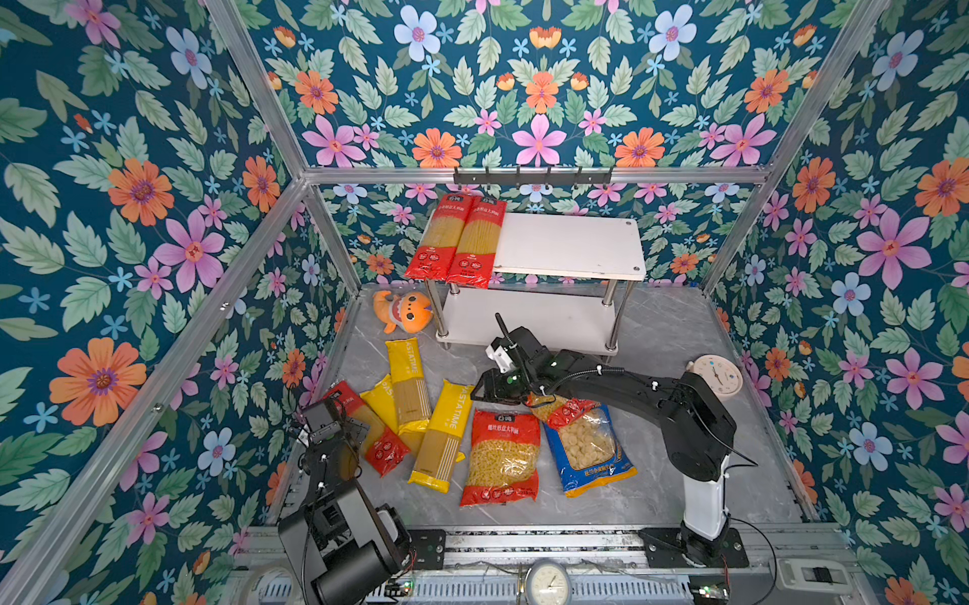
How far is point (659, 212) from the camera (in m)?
1.058
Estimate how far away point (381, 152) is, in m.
0.914
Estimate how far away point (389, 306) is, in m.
1.092
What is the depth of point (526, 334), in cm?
70.4
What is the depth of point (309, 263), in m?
1.032
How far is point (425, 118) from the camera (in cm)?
85.0
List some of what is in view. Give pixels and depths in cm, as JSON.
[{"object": "black hook rail", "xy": [486, 178], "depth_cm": 93.9}, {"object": "orange plush toy", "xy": [412, 311], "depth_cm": 105.2}]
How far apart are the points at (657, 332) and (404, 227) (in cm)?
82.3
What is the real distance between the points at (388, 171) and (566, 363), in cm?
68.5
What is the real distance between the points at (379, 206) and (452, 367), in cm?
49.6
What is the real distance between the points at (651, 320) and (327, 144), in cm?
100.9
